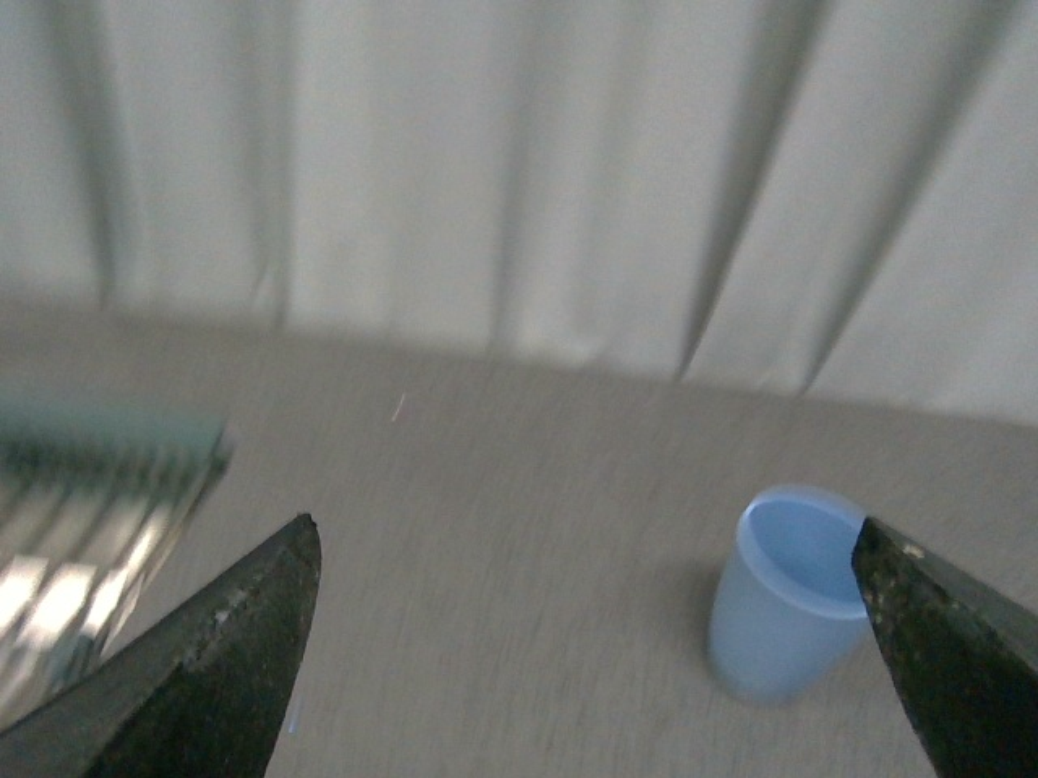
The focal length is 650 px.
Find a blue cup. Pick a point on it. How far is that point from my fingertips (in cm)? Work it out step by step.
Where the fingertips would meet: at (575, 535), depth ~ 10.2 cm
Blue cup: at (784, 632), depth ~ 34.1 cm
Ahead = object depth - fingertip depth = 34.1 - 10.2 = 23.9 cm
Right of the fingertips ~ 13.2 cm
Down from the fingertips ~ 10.3 cm
Distance = sqrt(ahead**2 + right**2 + down**2) = sqrt(23.9**2 + 13.2**2 + 10.3**2) = 29.2 cm
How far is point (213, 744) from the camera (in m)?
0.07
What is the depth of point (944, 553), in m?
0.48
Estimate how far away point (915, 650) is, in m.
0.09
